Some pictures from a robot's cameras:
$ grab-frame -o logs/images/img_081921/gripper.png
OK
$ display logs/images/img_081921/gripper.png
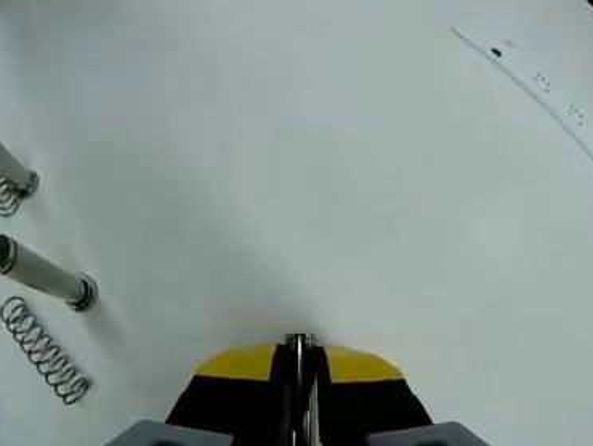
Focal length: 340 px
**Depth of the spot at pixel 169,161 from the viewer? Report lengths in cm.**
15 cm.

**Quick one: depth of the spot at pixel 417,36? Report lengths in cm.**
22 cm.

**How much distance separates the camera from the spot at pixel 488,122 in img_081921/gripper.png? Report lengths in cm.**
19 cm.

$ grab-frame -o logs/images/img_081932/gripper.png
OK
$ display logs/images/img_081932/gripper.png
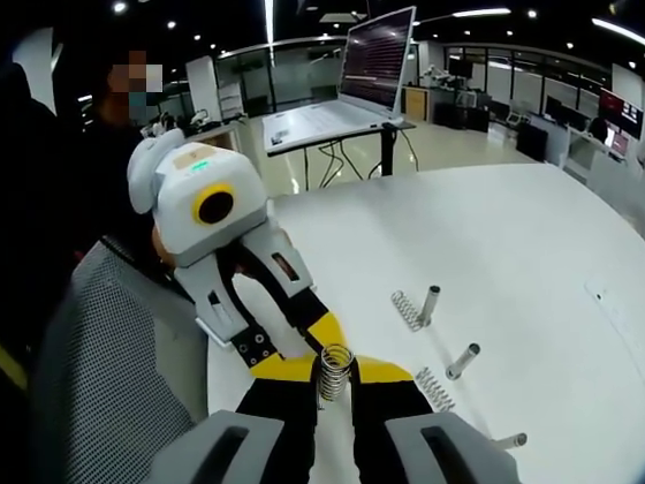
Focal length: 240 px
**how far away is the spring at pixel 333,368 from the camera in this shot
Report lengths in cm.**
11 cm.

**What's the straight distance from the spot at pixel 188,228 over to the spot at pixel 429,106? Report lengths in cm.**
501 cm.

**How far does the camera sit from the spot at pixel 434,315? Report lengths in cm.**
25 cm.

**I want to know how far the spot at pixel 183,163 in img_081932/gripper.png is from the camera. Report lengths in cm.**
12 cm.

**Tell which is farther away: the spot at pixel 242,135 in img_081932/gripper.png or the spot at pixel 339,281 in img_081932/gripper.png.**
The spot at pixel 242,135 in img_081932/gripper.png.

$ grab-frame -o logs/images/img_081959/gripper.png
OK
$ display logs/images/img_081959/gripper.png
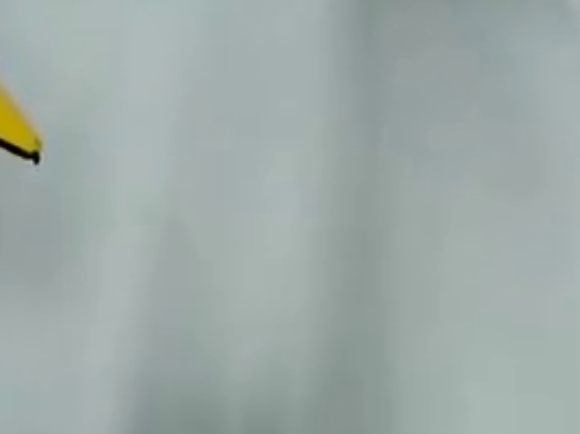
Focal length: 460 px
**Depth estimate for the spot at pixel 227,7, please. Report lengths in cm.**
22 cm.

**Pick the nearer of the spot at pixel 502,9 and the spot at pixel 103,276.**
The spot at pixel 103,276.

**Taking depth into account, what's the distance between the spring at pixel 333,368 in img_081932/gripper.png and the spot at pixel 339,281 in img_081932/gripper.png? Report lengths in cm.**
21 cm.

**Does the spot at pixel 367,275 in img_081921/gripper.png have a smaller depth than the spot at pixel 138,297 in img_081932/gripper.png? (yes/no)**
Yes.

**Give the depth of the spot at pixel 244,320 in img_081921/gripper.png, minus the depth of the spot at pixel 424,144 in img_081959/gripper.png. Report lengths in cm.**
-6 cm.

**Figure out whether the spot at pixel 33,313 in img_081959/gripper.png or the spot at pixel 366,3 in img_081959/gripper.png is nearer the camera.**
The spot at pixel 33,313 in img_081959/gripper.png.

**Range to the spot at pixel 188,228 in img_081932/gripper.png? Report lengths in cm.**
12 cm.

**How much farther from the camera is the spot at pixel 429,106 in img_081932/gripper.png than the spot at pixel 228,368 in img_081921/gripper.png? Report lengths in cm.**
376 cm.

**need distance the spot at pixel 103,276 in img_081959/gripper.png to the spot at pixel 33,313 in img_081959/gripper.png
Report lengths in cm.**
3 cm.

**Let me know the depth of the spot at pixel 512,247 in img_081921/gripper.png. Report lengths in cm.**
15 cm.

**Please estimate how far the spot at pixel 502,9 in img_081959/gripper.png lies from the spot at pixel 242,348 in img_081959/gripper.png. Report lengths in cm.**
25 cm.

